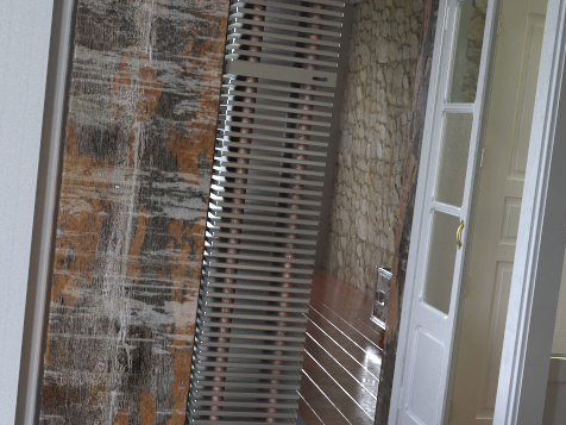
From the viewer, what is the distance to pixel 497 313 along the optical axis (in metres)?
4.93

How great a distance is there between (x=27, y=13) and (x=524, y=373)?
2.86 metres

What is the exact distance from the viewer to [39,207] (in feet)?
3.66

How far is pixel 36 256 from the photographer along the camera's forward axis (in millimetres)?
1119

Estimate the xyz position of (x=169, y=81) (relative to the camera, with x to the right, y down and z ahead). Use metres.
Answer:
(-0.12, -0.14, 1.10)

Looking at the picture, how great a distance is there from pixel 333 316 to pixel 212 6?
726 centimetres

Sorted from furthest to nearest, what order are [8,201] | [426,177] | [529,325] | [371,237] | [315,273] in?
[315,273] > [371,237] > [426,177] > [529,325] > [8,201]

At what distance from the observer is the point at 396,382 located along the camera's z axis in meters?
4.81

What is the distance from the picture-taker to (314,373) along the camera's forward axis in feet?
20.6

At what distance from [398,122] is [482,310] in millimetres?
4435

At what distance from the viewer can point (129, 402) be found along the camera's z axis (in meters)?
1.13

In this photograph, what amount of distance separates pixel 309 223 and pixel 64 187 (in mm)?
255

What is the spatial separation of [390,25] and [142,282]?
8790 mm

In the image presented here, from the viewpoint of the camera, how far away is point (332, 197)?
438 inches

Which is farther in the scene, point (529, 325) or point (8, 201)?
point (529, 325)

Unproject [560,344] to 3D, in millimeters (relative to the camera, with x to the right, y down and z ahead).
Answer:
(1007, 479, 3754)

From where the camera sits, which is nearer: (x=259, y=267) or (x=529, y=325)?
(x=259, y=267)

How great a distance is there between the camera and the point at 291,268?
3.70 ft

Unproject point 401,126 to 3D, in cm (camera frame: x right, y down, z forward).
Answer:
(103, -74, 911)

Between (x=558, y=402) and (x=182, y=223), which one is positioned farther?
(x=558, y=402)

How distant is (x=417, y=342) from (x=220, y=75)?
3.67 metres

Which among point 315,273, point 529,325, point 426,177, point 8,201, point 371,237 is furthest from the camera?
point 315,273

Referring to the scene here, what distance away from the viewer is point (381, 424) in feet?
16.6
